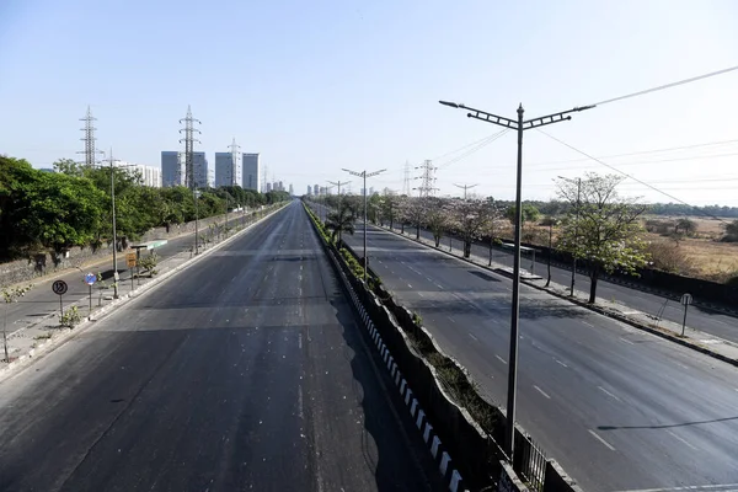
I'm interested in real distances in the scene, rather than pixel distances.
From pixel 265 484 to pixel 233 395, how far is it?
524 cm

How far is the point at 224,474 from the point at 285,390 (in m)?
5.02

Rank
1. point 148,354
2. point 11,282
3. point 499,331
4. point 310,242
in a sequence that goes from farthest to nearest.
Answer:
point 310,242 → point 11,282 → point 499,331 → point 148,354

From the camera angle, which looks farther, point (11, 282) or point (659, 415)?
point (11, 282)

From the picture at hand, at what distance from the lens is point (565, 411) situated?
49.5 feet

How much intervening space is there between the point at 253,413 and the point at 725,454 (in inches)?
466

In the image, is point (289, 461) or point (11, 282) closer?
point (289, 461)

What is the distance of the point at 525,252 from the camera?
57969 millimetres

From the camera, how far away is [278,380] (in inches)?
665

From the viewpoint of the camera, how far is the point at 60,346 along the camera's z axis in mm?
20641

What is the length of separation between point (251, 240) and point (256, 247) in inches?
434

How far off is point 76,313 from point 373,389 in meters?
15.4

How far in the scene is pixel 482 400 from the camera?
13172 mm

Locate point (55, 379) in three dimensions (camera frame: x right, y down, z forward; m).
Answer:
(-9.95, 4.24, 16.75)

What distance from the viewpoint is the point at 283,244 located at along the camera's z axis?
228ft

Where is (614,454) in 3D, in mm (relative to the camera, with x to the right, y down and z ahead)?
(5811, 4937, 12477)

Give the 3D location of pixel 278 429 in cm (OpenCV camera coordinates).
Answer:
(-226, 459, 1316)

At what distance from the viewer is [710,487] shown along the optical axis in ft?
36.6

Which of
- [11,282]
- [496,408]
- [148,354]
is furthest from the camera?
[11,282]

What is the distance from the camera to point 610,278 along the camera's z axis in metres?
43.9

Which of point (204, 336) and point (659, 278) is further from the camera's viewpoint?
point (659, 278)

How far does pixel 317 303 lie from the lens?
30047 mm

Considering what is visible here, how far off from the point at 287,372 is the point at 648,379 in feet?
41.3
